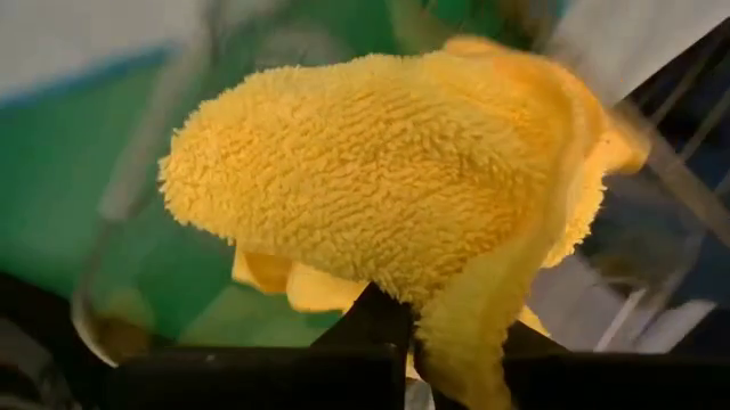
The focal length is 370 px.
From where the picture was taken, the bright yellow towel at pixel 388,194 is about 8.2 cm away.
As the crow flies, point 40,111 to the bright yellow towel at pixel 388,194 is 21.8 cm.
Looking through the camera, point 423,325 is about 7.4 cm away.
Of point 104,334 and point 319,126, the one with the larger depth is point 104,334.
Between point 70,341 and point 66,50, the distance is 17.7 cm.
